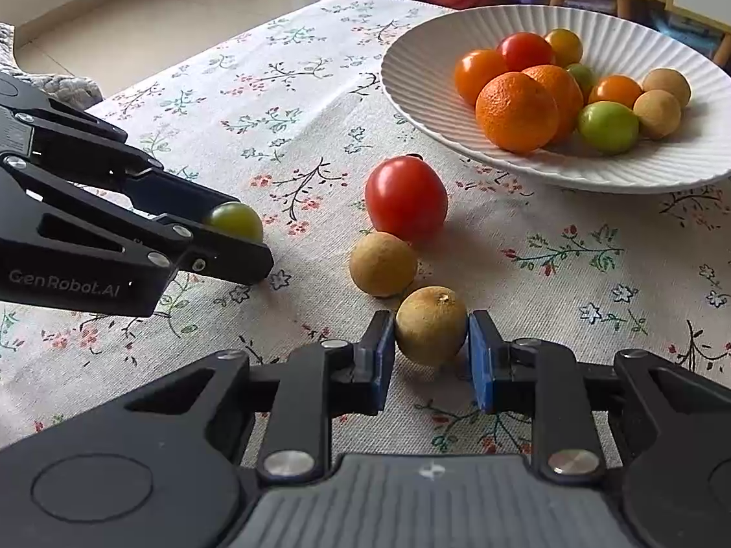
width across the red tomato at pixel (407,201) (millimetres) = 32
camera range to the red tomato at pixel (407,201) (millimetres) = 186
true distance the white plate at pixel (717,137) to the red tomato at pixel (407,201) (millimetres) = 160
